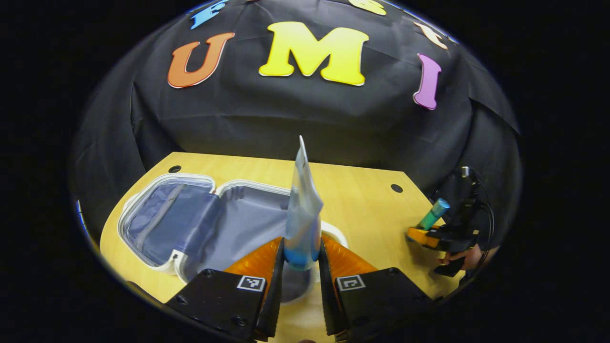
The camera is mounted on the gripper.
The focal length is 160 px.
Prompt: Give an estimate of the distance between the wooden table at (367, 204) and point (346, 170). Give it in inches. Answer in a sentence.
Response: Measured in 3D, the distance from the wooden table at (367, 204) to point (346, 170) is 7.4 inches.

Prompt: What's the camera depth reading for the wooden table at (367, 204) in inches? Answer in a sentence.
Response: Looking through the camera, the wooden table at (367, 204) is about 15.6 inches away.

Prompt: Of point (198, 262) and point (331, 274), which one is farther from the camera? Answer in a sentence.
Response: Of the pair point (331, 274) and point (198, 262), the one farther out is point (198, 262).

